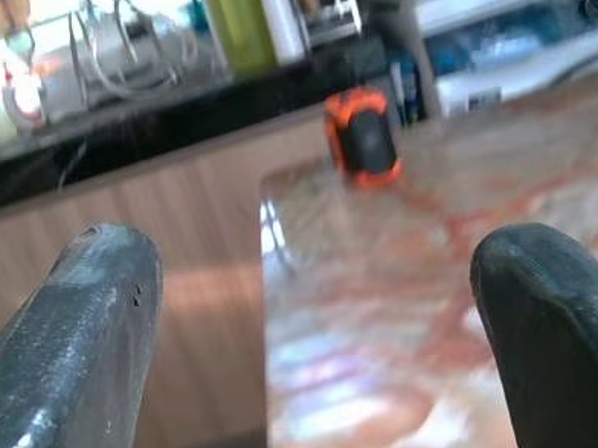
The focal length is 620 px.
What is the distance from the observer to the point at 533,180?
0.55 metres

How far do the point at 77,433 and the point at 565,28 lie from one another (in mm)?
1091

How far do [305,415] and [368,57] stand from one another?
0.85 m

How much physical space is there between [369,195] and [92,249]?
574 mm

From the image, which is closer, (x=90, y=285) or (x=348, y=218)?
(x=90, y=285)

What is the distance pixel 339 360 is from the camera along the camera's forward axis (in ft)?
1.22

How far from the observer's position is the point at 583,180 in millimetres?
522

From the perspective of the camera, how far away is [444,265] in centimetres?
44.8

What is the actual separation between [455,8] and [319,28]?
256 millimetres

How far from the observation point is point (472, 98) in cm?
103.0

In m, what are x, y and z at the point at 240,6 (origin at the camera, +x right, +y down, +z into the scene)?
(-0.106, -0.392, 1.116)

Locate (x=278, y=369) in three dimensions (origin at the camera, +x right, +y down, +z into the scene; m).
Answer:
(-0.013, 0.089, 0.378)

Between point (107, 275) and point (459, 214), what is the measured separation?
18.82 inches

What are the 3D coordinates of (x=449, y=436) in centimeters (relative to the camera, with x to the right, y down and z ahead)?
(7.0, 9.9, 28.8)

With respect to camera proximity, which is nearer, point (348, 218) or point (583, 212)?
point (583, 212)

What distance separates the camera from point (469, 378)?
324 mm

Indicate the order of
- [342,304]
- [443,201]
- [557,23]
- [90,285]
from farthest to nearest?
[557,23] > [443,201] > [342,304] > [90,285]

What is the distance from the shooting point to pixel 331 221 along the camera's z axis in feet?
1.97

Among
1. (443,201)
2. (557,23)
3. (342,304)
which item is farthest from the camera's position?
(557,23)

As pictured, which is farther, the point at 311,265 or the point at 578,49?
the point at 578,49

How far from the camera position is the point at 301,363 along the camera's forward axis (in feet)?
1.25

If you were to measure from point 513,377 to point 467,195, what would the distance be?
49.0 cm

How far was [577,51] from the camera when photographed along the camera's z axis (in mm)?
1010
